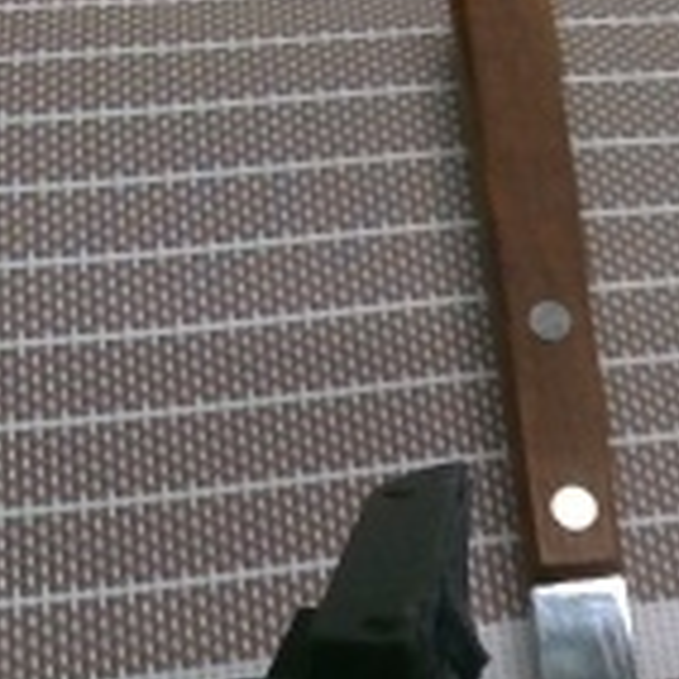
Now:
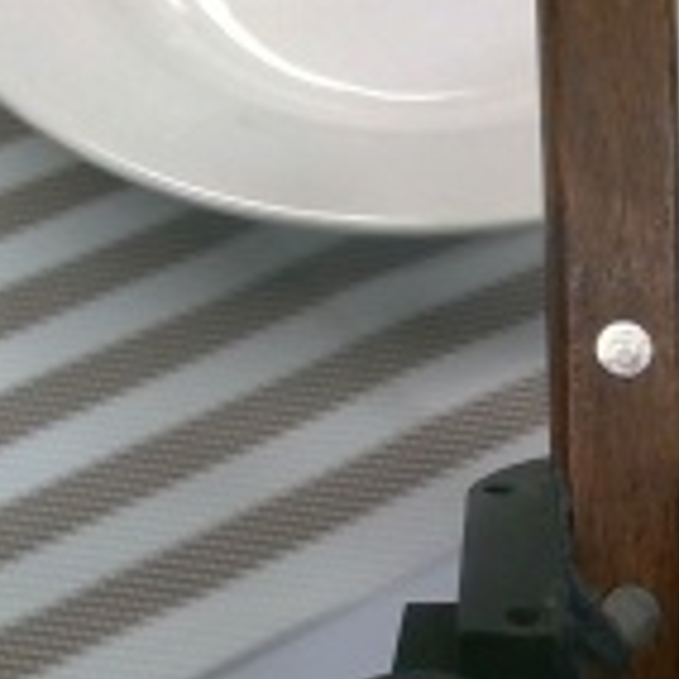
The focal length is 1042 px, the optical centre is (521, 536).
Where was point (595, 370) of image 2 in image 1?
moved
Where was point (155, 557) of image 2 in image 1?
out of view
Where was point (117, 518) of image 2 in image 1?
out of view
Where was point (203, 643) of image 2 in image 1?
out of view
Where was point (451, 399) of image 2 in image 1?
out of view
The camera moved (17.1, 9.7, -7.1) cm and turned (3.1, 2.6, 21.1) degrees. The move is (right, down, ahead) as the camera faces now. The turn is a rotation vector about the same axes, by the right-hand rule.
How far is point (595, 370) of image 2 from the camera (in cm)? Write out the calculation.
Same point in image 1: it moved, so can't triangulate
Depth: about 10.0 cm
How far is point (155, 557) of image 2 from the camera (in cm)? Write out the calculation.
Same point in image 1: out of view, so can't triangulate
Depth: about 19.1 cm
